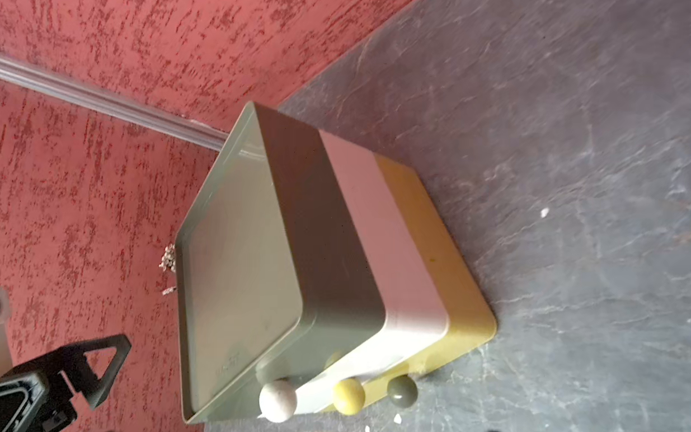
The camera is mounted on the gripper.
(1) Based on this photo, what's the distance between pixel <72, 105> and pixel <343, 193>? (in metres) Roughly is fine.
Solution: 0.71 metres
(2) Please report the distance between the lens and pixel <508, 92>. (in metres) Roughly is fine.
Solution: 0.39 metres
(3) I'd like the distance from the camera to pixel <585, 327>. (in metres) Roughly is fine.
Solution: 0.31 metres
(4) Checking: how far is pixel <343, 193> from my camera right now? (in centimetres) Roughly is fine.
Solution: 32 centimetres
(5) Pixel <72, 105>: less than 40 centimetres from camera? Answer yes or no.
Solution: no
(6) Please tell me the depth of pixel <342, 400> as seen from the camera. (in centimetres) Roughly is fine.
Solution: 31 centimetres
